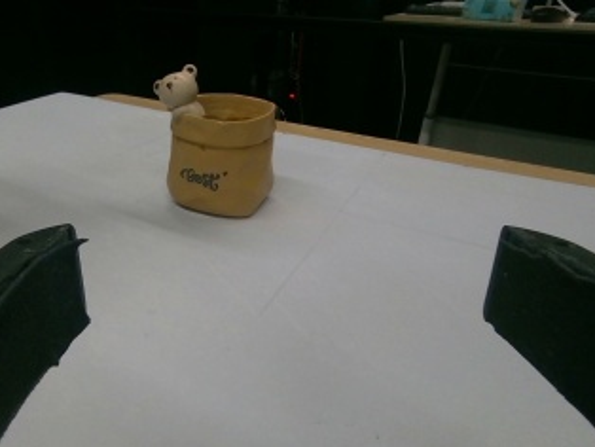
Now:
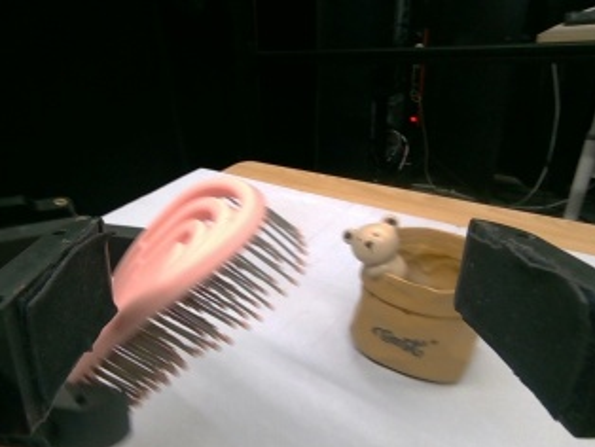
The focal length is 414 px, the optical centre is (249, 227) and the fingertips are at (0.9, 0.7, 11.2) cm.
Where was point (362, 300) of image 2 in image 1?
[172, 148]
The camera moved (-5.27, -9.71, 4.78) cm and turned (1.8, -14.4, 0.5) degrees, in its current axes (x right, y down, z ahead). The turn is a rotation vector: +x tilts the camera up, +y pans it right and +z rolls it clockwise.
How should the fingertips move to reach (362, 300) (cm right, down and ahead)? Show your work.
In image 1: (172, 148)
Lens distortion: small
Without the rotation = (172, 148) rotated by (-1.8, 14.4, -0.5) degrees = (276, 163)
Shift in y = 163 - 300 = -137 px
Pixels from centre = 163 - 227 = -64 px
Depth = (focal length * move down - pixels from centre * move ahead) / shift = (414 * (-9.71) - (-64) * 4.78) / (-137) = (-4019.94 - (-305.92)) / (-137) = -3714.02 / (-137) = 27.1 cm
Right of the camera = (x - centre x) * depth / focal length = (362 - 249) * 27.1 / 414 = 7.4 cm
Down from the camera = (y - centre y) * depth / focal length = (300 - 227) * 27.1 / 414 = 4.8 cm
Offset = (right, down, depth) - fingertips = (7.4, 4.8, 27.1) - (0.9, 0.7, 11.2) = (6.5, 4.1, 15.9) cm
Between the fingers? no
